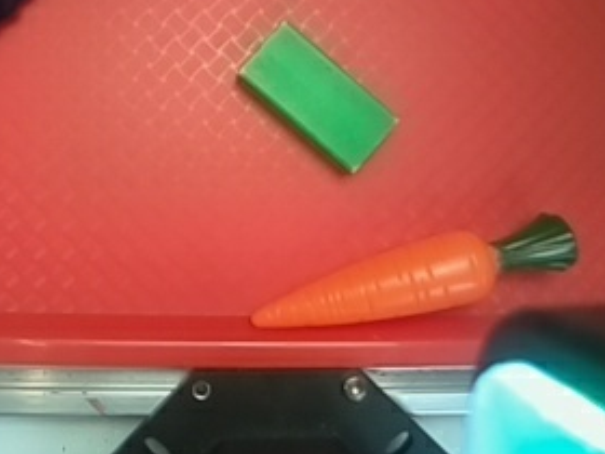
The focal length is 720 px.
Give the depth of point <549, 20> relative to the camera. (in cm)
31.5 centimetres
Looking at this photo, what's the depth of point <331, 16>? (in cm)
30.0 centimetres
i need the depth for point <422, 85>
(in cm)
30.6 centimetres
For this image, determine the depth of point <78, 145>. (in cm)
28.4 centimetres
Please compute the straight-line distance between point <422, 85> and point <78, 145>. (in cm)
14.7 centimetres
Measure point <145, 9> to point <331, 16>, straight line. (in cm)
7.9 centimetres
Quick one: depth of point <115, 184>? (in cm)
28.6 centimetres
